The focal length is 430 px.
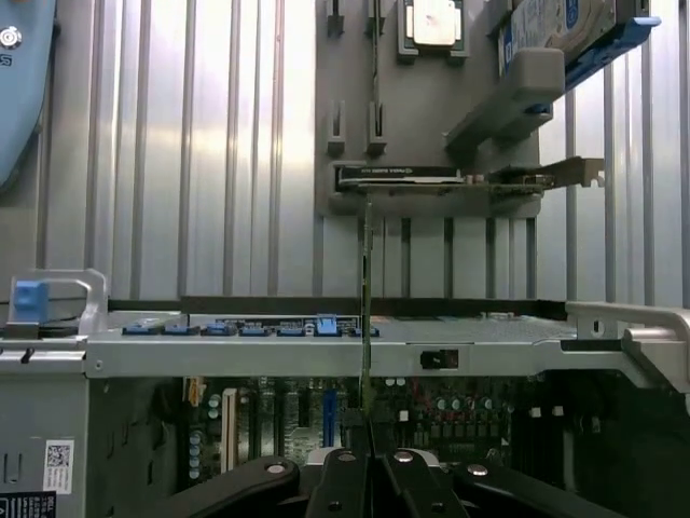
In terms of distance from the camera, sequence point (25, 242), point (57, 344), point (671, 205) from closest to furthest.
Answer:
point (57, 344)
point (25, 242)
point (671, 205)

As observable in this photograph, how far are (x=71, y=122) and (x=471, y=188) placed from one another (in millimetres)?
344

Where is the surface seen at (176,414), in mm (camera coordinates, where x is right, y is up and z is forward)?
(-116, -104, 292)

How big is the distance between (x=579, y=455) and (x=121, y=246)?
43.3cm

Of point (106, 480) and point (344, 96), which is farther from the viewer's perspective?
point (344, 96)

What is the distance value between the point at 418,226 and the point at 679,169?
271mm

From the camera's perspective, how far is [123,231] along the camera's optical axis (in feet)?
1.208

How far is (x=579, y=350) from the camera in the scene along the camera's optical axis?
0.786 feet

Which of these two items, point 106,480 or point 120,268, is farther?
point 120,268

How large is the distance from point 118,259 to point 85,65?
0.174m

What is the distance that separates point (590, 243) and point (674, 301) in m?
0.104

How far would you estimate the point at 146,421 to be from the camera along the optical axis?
28.1 cm

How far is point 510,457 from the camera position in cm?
36.9

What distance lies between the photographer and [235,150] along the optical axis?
379mm

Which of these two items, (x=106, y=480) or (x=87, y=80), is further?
(x=87, y=80)

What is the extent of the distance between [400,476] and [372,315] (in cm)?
27.0

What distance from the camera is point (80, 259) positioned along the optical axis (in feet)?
1.193

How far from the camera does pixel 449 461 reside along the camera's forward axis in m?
0.362

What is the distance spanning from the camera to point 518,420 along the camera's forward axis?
1.213 feet

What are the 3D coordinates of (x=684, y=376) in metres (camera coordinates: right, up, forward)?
(0.185, -0.061, 0.229)

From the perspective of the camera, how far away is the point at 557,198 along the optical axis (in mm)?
404

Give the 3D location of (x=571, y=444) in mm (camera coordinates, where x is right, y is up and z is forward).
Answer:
(199, -157, 367)

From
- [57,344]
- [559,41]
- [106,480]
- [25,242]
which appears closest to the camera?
[57,344]
